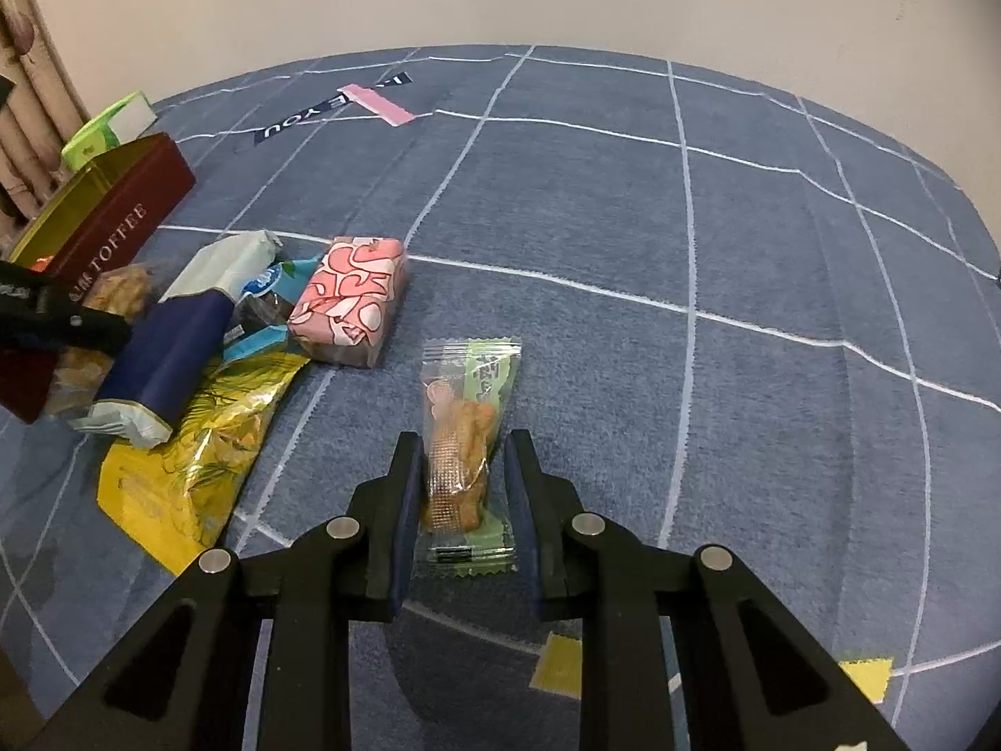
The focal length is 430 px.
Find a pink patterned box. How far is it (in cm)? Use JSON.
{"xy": [350, 297], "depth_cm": 14.5}
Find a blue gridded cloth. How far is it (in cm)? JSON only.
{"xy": [743, 247], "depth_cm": 16.4}
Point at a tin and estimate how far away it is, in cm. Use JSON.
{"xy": [117, 231], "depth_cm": 22.0}
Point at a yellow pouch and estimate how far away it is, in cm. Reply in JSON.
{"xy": [201, 455], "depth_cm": 12.2}
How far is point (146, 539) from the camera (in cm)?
11.3
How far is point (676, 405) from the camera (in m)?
0.129
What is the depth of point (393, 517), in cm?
8.2
